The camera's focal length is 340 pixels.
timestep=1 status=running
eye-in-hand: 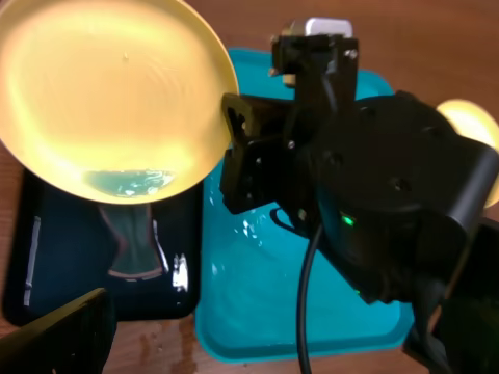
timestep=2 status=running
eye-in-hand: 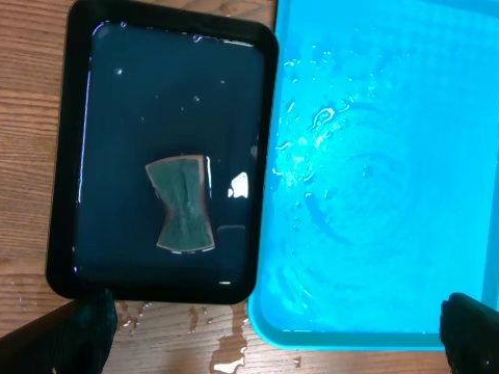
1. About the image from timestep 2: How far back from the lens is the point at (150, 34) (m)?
I'd estimate 0.34 metres.
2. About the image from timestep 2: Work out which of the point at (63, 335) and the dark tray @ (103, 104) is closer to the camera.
The point at (63, 335), I think.
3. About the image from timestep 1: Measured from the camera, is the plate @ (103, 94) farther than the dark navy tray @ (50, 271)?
Nope.
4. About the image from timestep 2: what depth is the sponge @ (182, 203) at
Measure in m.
Close to 0.33 metres.
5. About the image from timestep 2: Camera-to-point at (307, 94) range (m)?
Somewhere near 0.36 metres.
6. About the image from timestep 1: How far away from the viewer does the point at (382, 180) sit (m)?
0.12 metres from the camera.
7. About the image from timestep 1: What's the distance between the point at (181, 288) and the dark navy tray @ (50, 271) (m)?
0.14 metres
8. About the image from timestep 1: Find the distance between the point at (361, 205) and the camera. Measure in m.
It's about 0.12 metres away.
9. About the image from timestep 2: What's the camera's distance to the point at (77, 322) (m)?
The point at (77, 322) sits about 0.08 metres away.
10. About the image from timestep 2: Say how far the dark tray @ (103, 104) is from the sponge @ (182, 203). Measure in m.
Around 0.12 metres, point to point.
